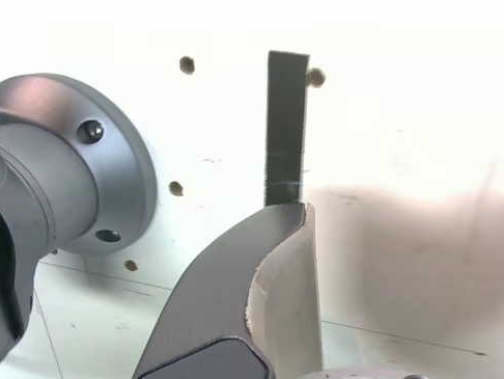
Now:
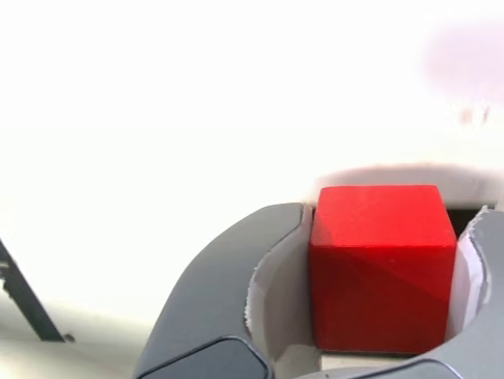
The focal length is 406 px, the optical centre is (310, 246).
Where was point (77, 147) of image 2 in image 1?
[475, 96]
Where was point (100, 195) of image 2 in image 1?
[463, 153]
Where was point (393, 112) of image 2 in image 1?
out of view
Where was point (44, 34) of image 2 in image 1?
out of view
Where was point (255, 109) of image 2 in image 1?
out of view
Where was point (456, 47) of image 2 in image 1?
out of view
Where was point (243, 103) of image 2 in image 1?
out of view
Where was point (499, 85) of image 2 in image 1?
out of view
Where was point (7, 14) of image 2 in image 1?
out of view
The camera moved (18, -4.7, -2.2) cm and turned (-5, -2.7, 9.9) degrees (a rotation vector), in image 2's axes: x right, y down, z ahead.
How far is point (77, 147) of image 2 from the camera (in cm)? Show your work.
Same point in image 1: (475, 96)
Lens distortion: small
With the camera's turn undone = (475, 96) rotated by (5, 2.7, -9.9) degrees = (472, 21)
Parallax in x = 472 − 77 = 395 px
Pixels from centre = 472 − 310 = 162 px
Depth = (focal length × move right − pixels from centre × move ahead) ÷ parallax = (406 × 18 − 162 × (-2.2)) ÷ 395 = (7308 − (-356.4)) ÷ 395 = 7664.4 ÷ 395 = 19.4 cm
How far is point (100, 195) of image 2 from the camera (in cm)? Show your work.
Same point in image 1: (463, 153)
Lens distortion: small
With the camera's turn undone = (463, 153) rotated by (5, 2.7, -9.9) degrees = (467, 85)
Parallax in x = 467 − 100 = 367 px
Pixels from centre = 467 − 310 = 157 px
Depth = (focal length × move right − pixels from centre × move ahead) ÷ parallax = (406 × 18 − 157 × (-2.2)) ÷ 367 = (7308 − (-345.4)) ÷ 367 = 7653.4 ÷ 367 = 20.9 cm
